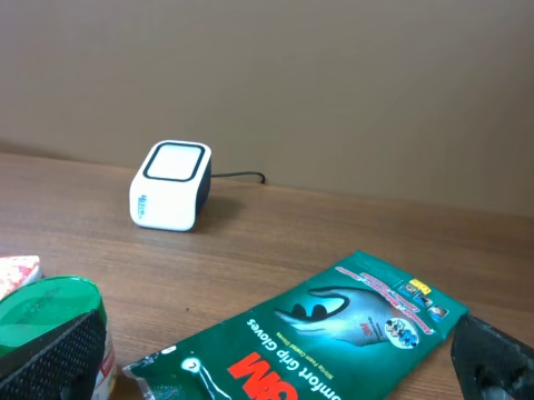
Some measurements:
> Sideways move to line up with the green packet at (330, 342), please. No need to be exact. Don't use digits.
Forty-three millimetres right.
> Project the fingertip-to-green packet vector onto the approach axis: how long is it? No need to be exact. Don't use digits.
One hundred fifty-six millimetres.
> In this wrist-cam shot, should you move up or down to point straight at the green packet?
Down.
